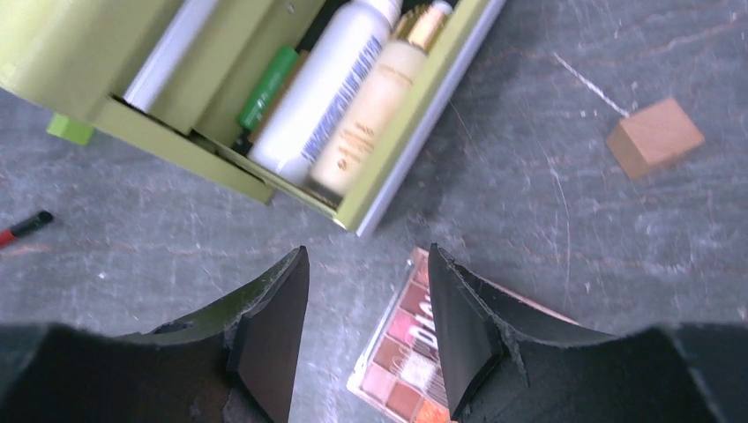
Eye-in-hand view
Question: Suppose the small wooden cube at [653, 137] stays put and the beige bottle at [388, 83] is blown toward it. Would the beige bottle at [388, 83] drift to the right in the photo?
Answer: Yes.

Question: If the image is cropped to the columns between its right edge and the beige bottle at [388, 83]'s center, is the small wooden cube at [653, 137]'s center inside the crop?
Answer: Yes.

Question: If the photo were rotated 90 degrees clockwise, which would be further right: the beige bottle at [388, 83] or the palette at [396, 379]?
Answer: The beige bottle.

